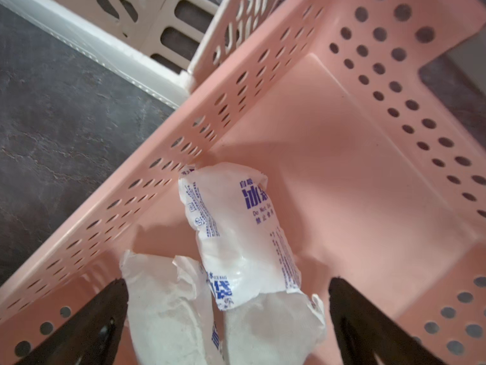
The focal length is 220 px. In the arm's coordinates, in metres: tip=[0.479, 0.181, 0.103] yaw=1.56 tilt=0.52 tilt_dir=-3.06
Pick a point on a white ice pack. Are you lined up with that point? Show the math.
White ice pack: at (246, 253)
Going straight down, the gripper lands at: (235, 263)
Offset right in the image: about 0.007 m
Offset up in the image: about 0.006 m
Image right, in the arm's axes = (cos(yaw), sin(yaw)) = (cos(1.56), sin(1.56)) = (0.011, 1.000)
Image up, in the arm's axes = (-sin(yaw), cos(yaw)) = (-1.000, 0.011)
Move = offset right * image right + offset up * image up = 0.007 * (0.011, 1.000) + 0.006 * (-1.000, 0.011) = (-0.006, 0.007) m
Goal = tip + move = (0.479, 0.181) + (-0.006, 0.007) = (0.473, 0.188) m
Distance to move = sqrt((-0.006)^2 + 0.007^2) = 0.009 m
Lined up (within 0.02 m)? 0.009 < 0.02, so yes
